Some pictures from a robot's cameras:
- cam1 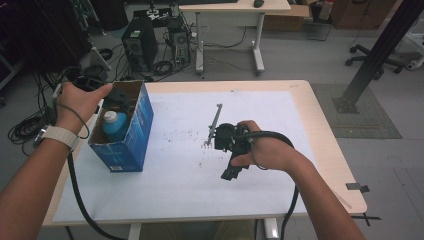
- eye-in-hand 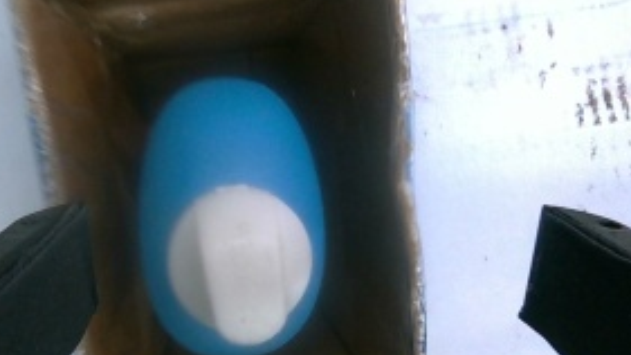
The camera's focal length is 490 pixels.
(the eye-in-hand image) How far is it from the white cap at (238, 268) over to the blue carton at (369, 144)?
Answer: 71 mm
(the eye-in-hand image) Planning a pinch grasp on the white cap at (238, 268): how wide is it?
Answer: 32 mm
